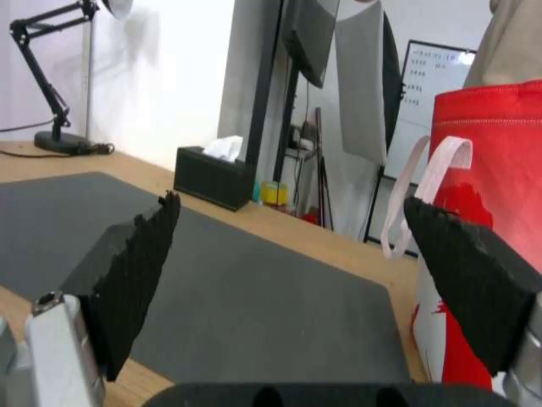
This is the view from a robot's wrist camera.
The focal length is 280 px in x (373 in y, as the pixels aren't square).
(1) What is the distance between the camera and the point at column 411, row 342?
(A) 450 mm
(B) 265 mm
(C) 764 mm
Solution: (A)
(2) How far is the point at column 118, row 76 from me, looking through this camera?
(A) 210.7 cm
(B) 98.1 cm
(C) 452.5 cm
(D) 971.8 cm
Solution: (B)
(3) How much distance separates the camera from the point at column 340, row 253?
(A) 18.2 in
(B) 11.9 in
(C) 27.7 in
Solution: (C)
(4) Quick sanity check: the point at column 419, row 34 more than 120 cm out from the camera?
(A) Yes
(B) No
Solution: (A)
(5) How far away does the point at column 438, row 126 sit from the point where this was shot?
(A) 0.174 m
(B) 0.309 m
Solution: (B)
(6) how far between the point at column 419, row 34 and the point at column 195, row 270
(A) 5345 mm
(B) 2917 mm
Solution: (B)
